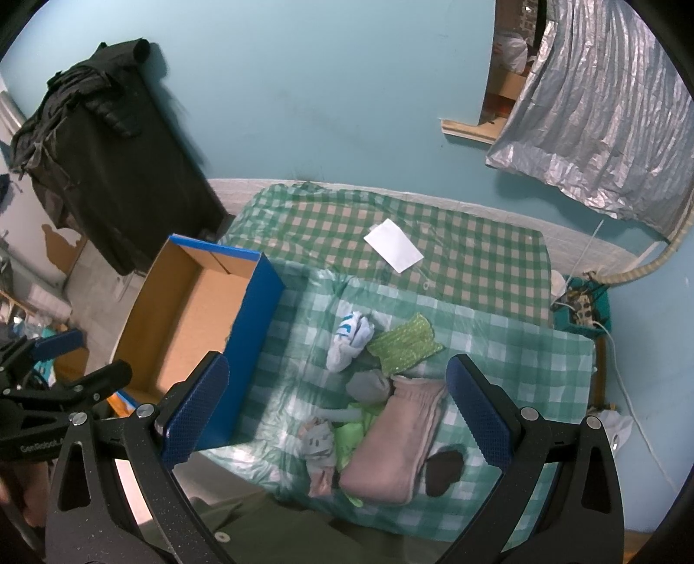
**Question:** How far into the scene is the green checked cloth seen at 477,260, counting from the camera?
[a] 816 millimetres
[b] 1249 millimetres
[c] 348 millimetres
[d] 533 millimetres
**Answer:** [a] 816 millimetres

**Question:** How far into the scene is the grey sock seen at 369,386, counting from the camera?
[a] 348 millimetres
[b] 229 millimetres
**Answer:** [a] 348 millimetres

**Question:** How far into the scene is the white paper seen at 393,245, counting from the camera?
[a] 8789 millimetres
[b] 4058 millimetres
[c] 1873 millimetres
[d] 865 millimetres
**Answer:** [d] 865 millimetres

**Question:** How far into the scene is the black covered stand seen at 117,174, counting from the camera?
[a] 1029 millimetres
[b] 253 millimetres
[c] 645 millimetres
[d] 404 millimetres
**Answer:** [c] 645 millimetres

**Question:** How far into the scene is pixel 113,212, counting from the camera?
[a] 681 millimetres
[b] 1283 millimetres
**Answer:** [a] 681 millimetres

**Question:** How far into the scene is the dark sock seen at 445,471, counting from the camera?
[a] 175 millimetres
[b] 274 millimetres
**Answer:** [b] 274 millimetres

